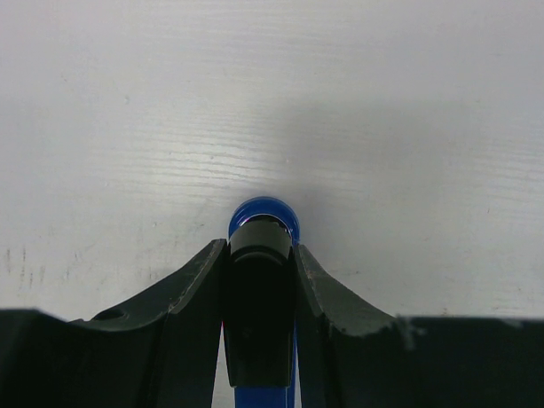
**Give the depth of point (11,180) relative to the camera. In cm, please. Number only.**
19.4

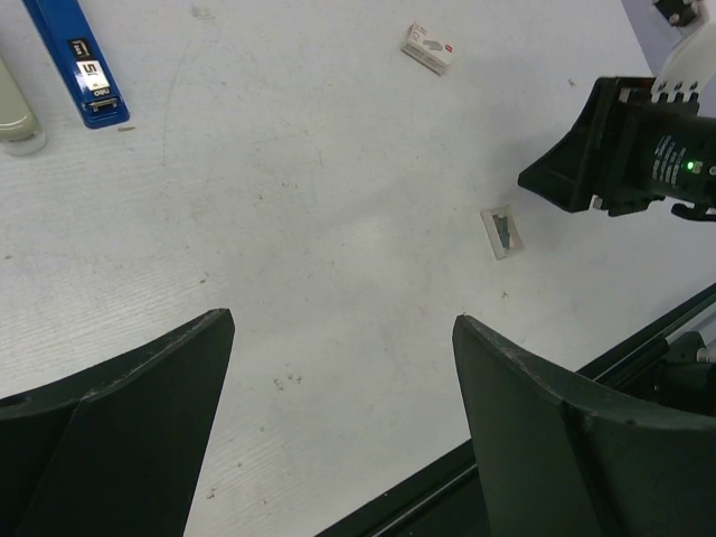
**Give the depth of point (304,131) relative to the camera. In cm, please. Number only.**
39.6

